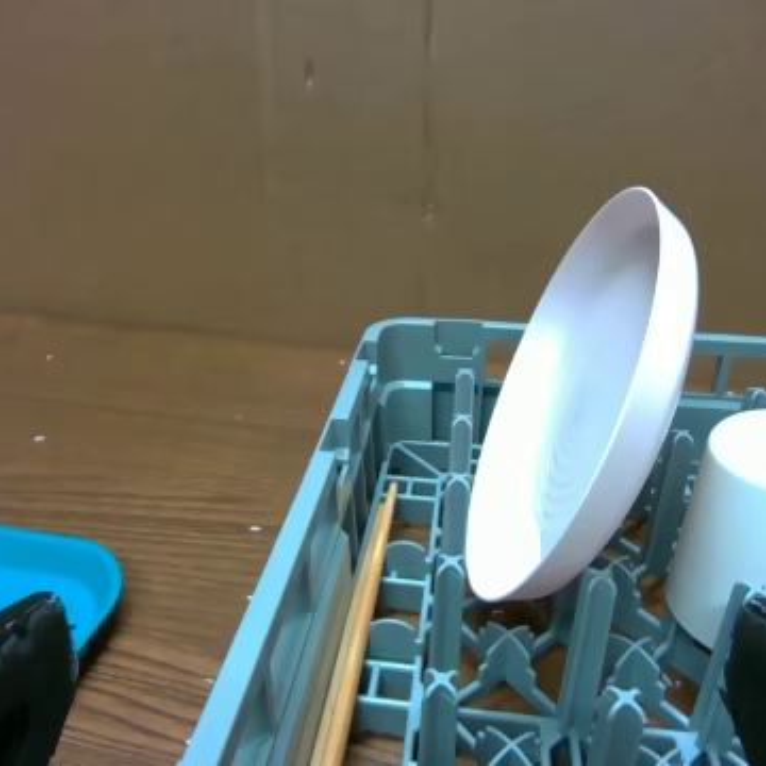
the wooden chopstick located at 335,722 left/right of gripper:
left
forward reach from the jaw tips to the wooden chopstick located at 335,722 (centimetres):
10
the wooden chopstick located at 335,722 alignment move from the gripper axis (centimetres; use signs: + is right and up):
-2, -14
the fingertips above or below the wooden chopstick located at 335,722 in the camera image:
above
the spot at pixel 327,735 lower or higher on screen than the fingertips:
lower
